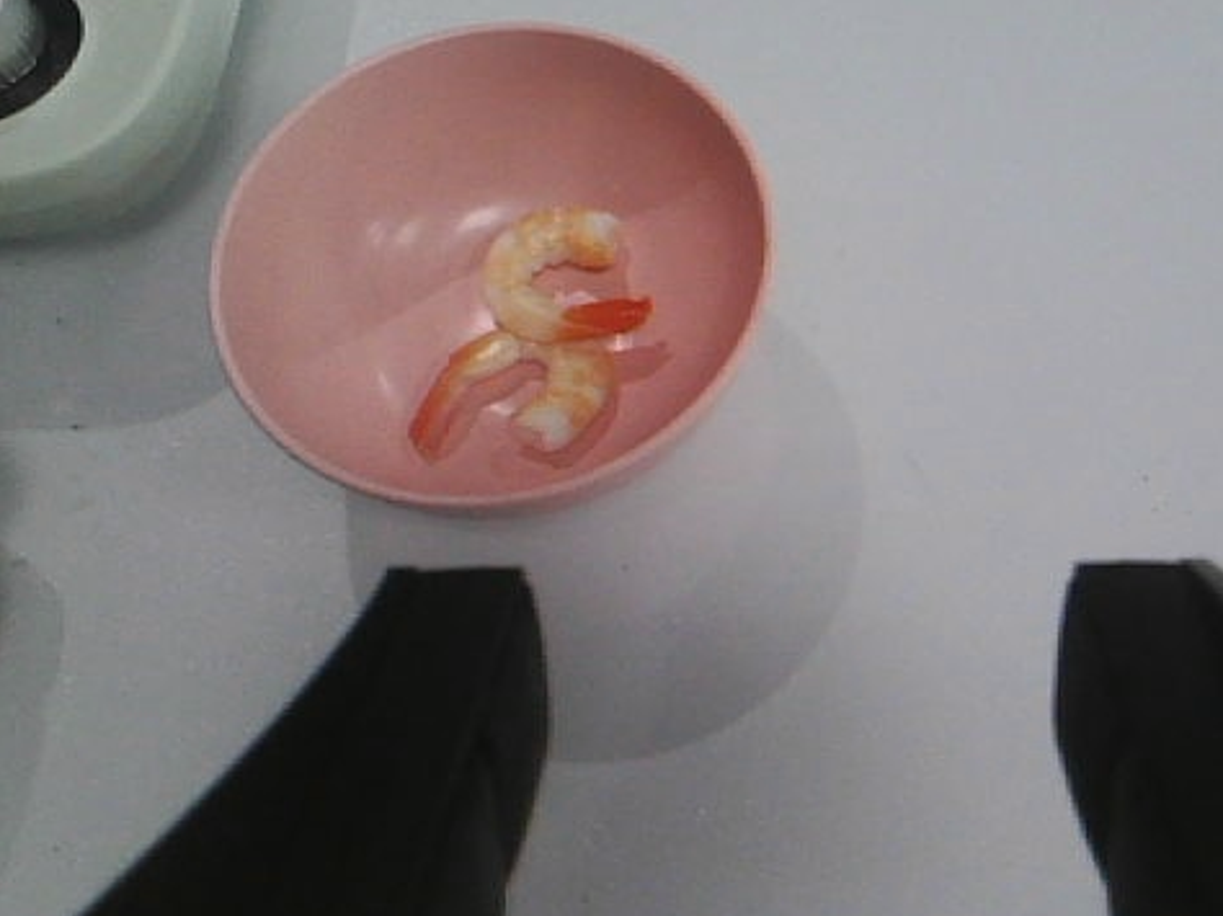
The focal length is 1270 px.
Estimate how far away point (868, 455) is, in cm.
34.6
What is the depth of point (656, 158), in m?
0.349
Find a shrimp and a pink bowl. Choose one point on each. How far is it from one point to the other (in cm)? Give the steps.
Shrimp: at (553, 236), depth ~ 35.6 cm
Pink bowl: at (362, 215), depth ~ 34.1 cm
Gap in the image plane ~ 4.9 cm
Depth gap = 35.6 - 34.1 = 1.5 cm
Total distance = sqrt(gap in the image plane**2 + depth gap**2) = sqrt(4.9**2 + 1.5**2) = 5.1 cm
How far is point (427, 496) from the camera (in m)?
0.277
